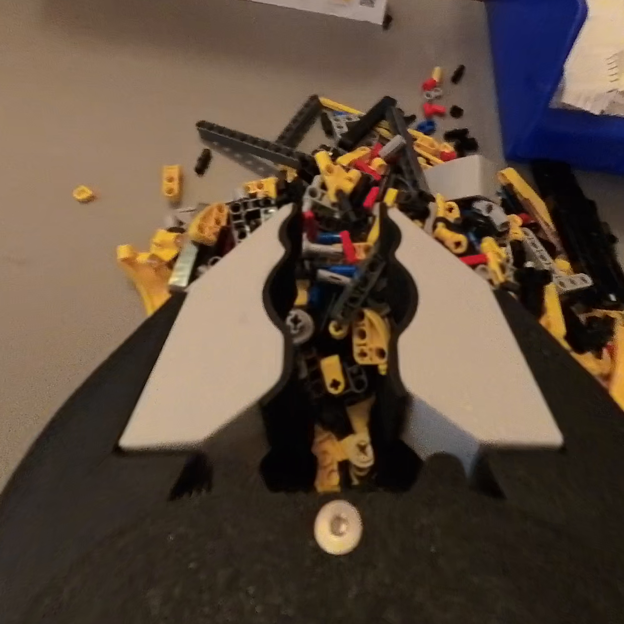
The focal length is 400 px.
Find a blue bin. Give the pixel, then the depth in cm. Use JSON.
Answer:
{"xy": [534, 7], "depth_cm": 19.3}

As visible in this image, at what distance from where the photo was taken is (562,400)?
0.069m

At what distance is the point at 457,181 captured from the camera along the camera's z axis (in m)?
0.196

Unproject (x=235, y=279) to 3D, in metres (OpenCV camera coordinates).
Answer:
(-0.018, -0.009, 0.100)

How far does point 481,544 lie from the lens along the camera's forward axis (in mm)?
51

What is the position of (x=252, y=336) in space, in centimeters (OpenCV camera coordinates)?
(-1.1, 0.4, 8.5)

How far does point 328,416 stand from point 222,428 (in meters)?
0.112

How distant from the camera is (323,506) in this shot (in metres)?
0.056

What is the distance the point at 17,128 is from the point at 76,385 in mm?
165

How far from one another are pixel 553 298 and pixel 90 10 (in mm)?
363

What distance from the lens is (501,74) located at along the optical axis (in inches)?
9.81

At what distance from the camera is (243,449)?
0.240ft

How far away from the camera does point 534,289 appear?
0.574 feet

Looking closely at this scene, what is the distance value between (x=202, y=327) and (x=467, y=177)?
165 mm

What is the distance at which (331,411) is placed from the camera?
0.177 m
